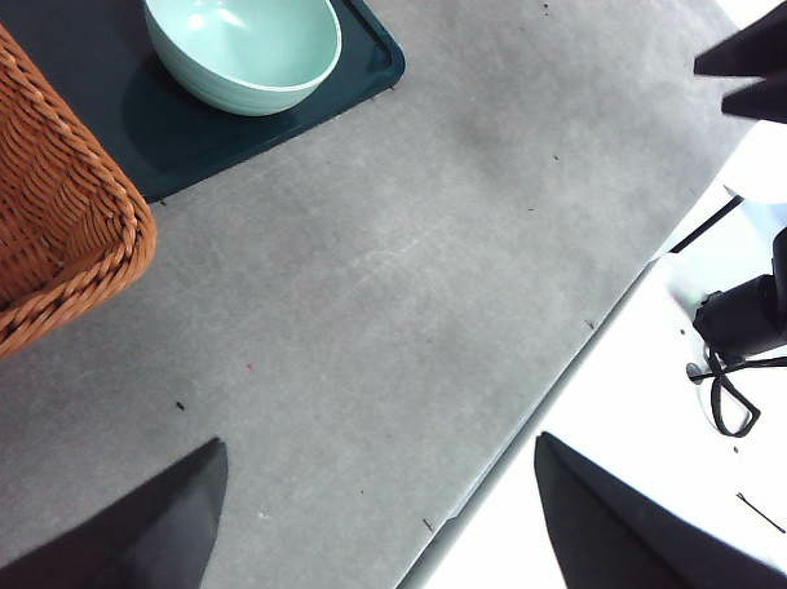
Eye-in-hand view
Looking down the gripper's axis, the fingertips are behind the bowl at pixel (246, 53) by 34.6cm.
From the hand's current position, the bowl is to the left.
For the fingers to line up with the basket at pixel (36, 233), the hand should shift 17.8cm to the left.
